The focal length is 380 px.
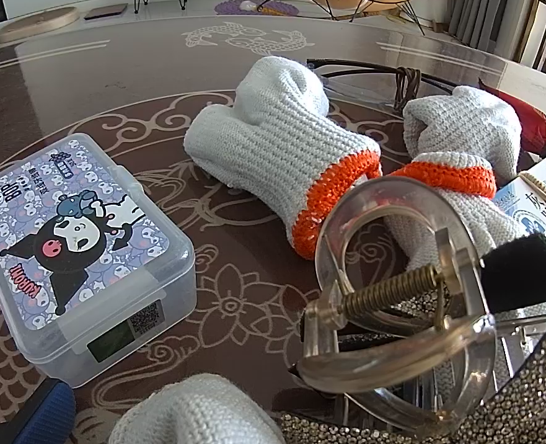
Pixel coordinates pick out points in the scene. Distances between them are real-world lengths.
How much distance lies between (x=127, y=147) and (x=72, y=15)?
2.316m

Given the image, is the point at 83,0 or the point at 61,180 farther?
the point at 83,0

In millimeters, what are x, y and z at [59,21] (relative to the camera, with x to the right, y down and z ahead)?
(-1197, -1214, 1797)

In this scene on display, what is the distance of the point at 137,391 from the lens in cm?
12.2

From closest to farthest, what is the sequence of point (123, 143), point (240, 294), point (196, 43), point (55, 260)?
1. point (55, 260)
2. point (240, 294)
3. point (123, 143)
4. point (196, 43)

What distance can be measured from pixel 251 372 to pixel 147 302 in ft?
0.151

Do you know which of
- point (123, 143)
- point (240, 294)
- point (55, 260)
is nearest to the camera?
point (55, 260)

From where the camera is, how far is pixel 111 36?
369 mm

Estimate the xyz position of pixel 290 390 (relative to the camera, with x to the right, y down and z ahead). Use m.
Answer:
(0.007, 0.060, 0.129)

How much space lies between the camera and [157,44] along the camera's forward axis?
347 millimetres

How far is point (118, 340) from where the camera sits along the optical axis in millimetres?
120

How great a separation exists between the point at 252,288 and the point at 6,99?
0.298 metres

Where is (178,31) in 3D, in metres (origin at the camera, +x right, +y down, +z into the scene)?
(-0.095, -0.207, 0.373)

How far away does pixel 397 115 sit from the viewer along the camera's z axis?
27.2 centimetres

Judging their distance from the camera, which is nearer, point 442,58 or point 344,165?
point 344,165

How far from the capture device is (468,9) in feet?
6.107

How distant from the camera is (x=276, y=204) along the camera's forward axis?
176 mm

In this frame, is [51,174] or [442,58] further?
[442,58]

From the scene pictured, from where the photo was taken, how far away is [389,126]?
25.8cm

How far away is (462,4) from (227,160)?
2449mm

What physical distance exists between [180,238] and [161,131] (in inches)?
5.01

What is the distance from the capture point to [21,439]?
63 mm

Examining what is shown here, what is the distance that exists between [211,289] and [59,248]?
6.3 cm
